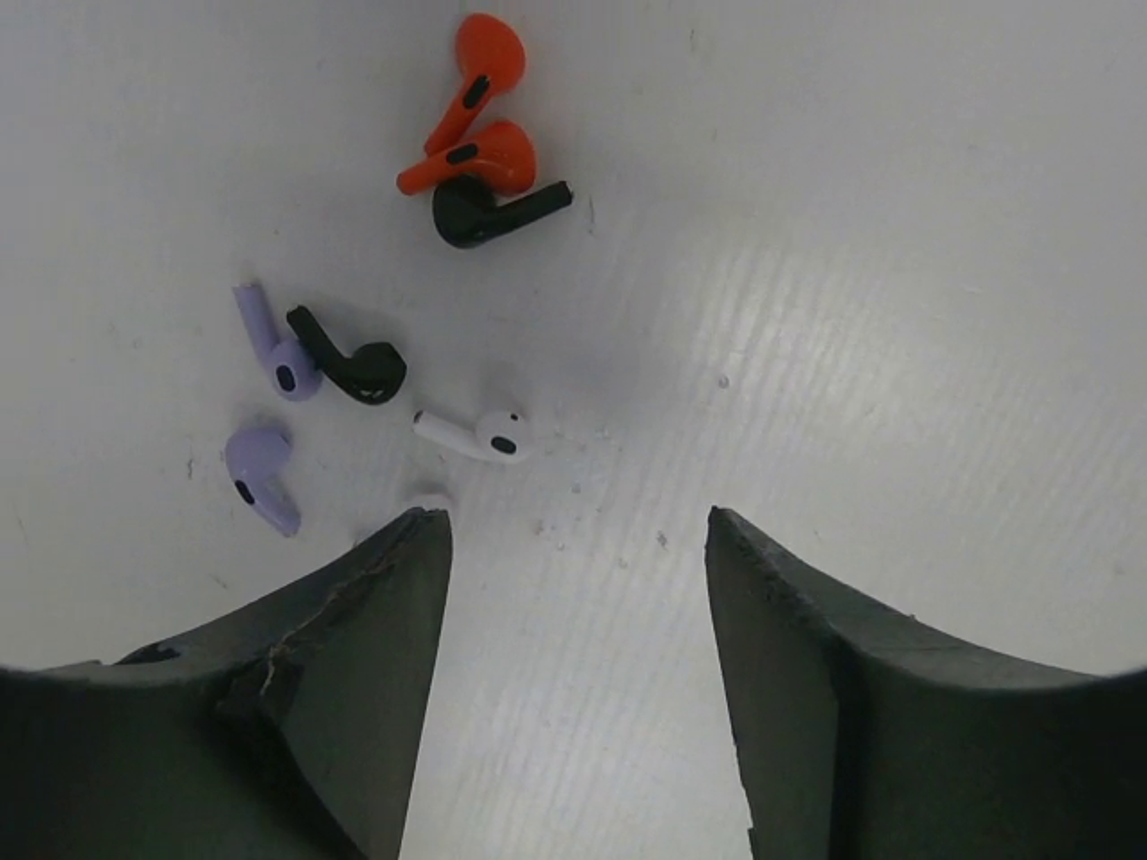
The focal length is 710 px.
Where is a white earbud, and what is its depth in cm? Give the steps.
Location: (504, 438)
Edges: (423, 437), (533, 437)
Size in the image = 533 - 423 = 110 px
Physical size ≈ 2.9 cm
Distance from the camera = focal length · physical size / size in the image = 710 · 2.9 / 110 = 18.7 cm
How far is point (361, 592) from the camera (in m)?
0.10
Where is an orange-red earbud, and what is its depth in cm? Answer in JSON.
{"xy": [491, 54], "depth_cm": 15.1}
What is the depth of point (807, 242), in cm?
17.3
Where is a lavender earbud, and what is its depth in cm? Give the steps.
Location: (284, 359)
Edges: (240, 288), (308, 397)
Size in the image = √((308 - 240)² + (397 - 288)²) = 128 px
Physical size ≈ 3.2 cm
Distance from the camera = focal length · physical size / size in the image = 710 · 3.2 / 128 = 17.8 cm
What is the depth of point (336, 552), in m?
0.20
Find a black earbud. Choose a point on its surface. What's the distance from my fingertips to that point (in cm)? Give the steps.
Where the fingertips would meet: pixel (574, 522), depth ≈ 14.9 cm
Black earbud: pixel (371, 375), depth ≈ 17.5 cm
Ahead = object depth - fingertip depth = 17.5 - 14.9 = 2.6 cm
Right of the fingertips ≈ -5.1 cm
Down from the fingertips ≈ -3.3 cm
Distance = √(ahead² + right² + down²) = √(2.6² + (-5.1)² + (-3.3)²) = 6.6 cm
